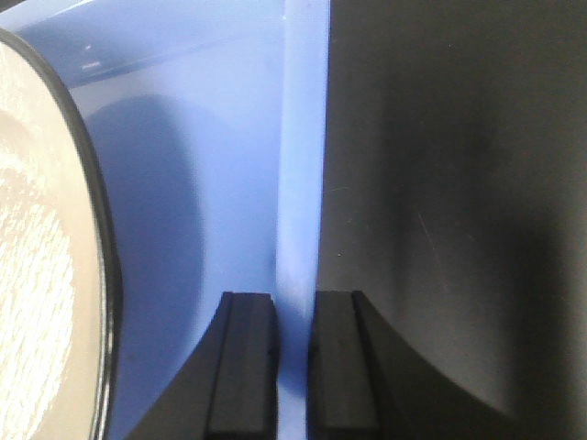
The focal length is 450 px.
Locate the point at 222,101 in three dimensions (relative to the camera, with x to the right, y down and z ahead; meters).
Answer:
(-0.029, -0.043, 0.186)

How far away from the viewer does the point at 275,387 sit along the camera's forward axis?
0.08 metres

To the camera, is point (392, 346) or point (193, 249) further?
point (193, 249)

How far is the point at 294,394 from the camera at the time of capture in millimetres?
100

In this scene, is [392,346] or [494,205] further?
[494,205]

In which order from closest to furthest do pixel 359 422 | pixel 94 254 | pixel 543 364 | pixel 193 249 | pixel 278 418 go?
pixel 359 422 < pixel 278 418 < pixel 94 254 < pixel 193 249 < pixel 543 364

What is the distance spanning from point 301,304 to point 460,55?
0.966 ft

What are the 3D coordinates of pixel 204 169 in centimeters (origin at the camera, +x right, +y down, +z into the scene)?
(-3.7, -1.5, 19.0)

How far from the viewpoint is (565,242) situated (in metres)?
0.32

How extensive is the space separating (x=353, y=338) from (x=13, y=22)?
7.60 inches

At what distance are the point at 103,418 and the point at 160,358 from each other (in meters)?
0.07

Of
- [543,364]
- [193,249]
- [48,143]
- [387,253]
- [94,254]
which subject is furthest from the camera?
[387,253]

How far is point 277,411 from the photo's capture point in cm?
9.0

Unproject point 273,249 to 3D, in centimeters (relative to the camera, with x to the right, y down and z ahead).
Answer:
(-0.7, 1.7, 17.7)

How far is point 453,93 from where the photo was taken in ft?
1.18

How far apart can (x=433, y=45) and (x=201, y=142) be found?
21.3cm

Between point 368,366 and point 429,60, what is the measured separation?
0.31 metres

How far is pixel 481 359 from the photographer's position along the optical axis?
33.0 cm

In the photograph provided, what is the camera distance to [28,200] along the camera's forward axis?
0.18 meters

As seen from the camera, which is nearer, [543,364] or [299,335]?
[299,335]

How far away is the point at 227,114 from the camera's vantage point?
0.18m

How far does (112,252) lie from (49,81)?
6.8 cm

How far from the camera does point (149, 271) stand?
0.20m
